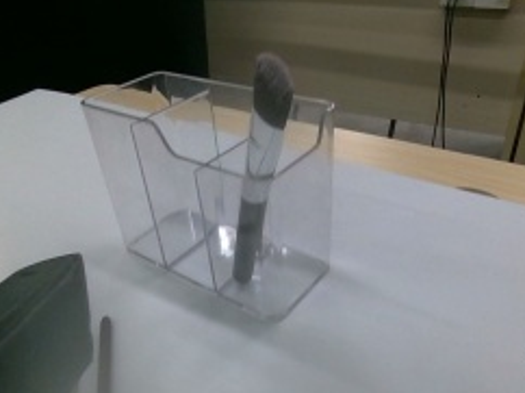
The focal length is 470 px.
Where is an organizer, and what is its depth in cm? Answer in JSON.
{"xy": [142, 120], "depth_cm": 22.7}
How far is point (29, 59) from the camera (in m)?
0.944
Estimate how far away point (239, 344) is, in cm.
24.0
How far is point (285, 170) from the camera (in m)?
0.207
